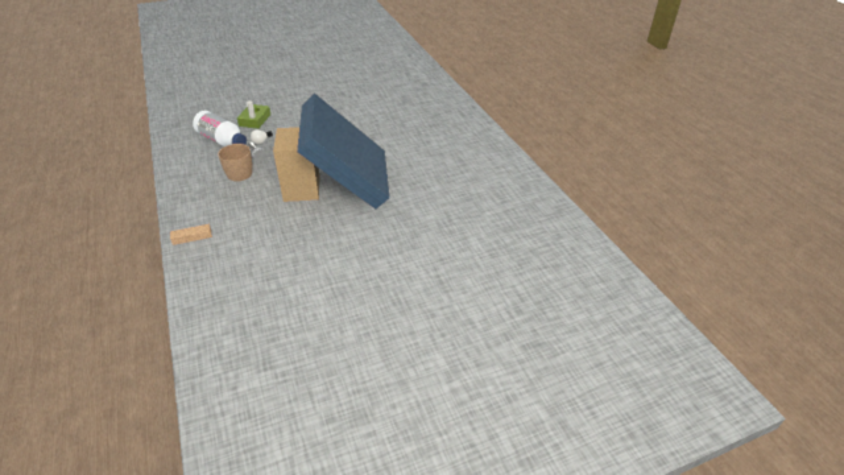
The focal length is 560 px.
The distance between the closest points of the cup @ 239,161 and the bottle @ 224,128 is 4.1 cm.
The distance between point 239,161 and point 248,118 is 21.4 cm.
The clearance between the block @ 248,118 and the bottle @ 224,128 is 3.4 cm.
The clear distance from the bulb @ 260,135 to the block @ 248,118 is 4.5 cm.
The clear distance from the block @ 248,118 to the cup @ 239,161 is 14.4 cm.
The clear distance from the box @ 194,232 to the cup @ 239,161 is 14.4 cm.
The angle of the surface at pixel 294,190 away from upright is 0°.
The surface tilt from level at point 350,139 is 47°.
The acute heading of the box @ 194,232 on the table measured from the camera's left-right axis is 19°.
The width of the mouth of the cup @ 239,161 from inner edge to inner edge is 5.7 cm.
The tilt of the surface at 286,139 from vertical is 90°.
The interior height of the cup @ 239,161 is 4.8 cm.
